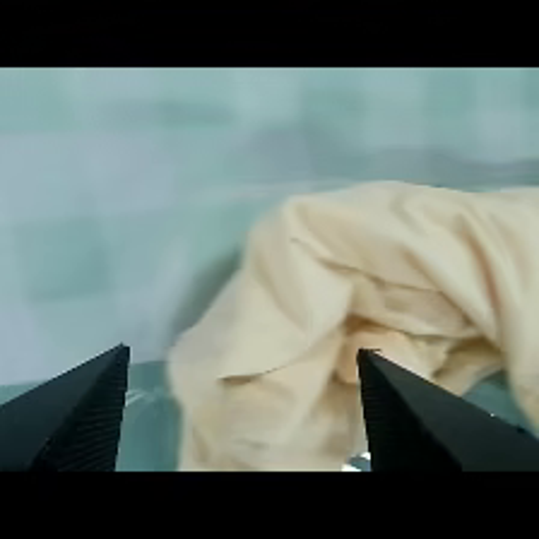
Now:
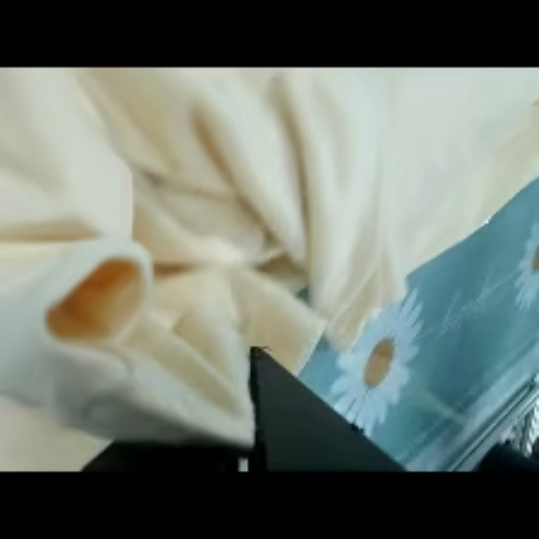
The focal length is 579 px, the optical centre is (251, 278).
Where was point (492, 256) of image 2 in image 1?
out of view
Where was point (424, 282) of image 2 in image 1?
out of view
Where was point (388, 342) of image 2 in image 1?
out of view
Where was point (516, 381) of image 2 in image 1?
out of view
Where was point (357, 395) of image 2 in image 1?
out of view
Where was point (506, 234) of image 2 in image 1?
out of view
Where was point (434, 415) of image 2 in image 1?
out of view
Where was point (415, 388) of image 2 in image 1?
out of view
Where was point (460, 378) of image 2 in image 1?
out of view
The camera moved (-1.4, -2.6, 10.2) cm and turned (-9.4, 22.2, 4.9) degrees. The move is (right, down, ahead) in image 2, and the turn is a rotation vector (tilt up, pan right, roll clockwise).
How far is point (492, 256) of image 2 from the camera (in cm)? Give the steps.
In image 1: out of view, so can't triangulate
Depth: about 51.0 cm
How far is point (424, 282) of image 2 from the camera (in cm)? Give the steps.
In image 1: out of view, so can't triangulate
Depth: about 43.3 cm
